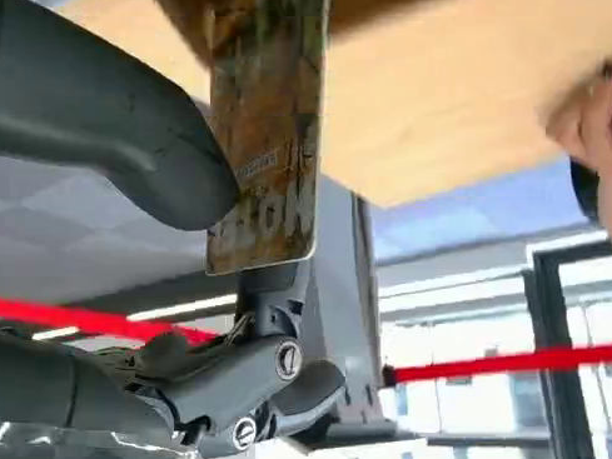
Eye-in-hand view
How far away does the spot at 312,347 sit from the point where this was shot?
Answer: About 1.215 m
Which is closer: the spot at 341,71, the spot at 571,139?
Answer: The spot at 341,71
How far from the camera would you say the spot at 567,116 is?
Answer: About 0.443 m
In three-dimensional space, how far apart are the spot at 312,347 and the spot at 567,116?
Answer: About 0.869 m
